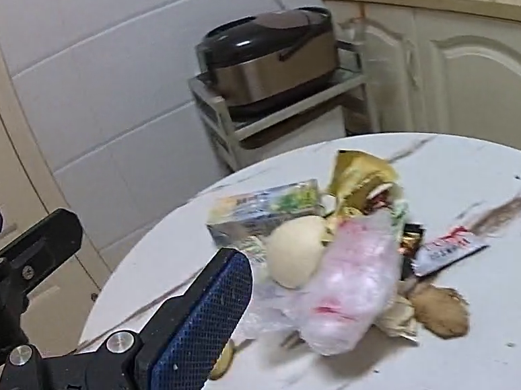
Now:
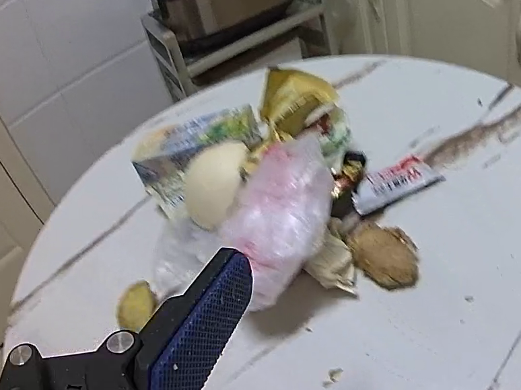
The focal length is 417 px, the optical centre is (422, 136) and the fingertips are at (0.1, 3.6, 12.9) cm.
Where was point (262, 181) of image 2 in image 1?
[340, 250]
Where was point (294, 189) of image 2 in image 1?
[370, 257]
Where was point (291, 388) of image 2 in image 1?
out of view
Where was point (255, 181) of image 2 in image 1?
[334, 249]
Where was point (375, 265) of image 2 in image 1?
[433, 318]
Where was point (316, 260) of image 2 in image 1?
[386, 314]
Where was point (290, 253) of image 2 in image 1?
[368, 308]
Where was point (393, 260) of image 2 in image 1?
[448, 314]
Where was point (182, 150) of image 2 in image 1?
[254, 218]
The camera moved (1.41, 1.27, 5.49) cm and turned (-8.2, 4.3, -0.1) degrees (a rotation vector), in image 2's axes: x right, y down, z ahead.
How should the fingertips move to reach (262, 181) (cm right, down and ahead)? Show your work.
Same point in image 1: (340, 250)
Lens distortion: too large to triangulate
Depth ≈ 22.0 cm
Right of the camera ≈ -9.0 cm
Down from the camera ≈ 2.5 cm
From the fingertips = (right, down, depth) − fingertips = (-9.0, 2.5, 22.0) − (0.1, 3.6, 12.9) = (-9.1, -1.1, 9.1) cm
Between the fingers? no
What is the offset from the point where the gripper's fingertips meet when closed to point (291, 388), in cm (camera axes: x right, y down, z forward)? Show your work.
Same point in image 1: out of view, so can't triangulate
Depth ≈ 18.8 cm
Right of the camera ≈ -7.1 cm
Down from the camera ≈ 13.7 cm
From the fingertips = (right, down, depth) − fingertips = (-7.1, 13.7, 18.8) − (0.1, 3.6, 12.9) = (-7.2, 10.1, 5.9) cm
Between the fingers? no
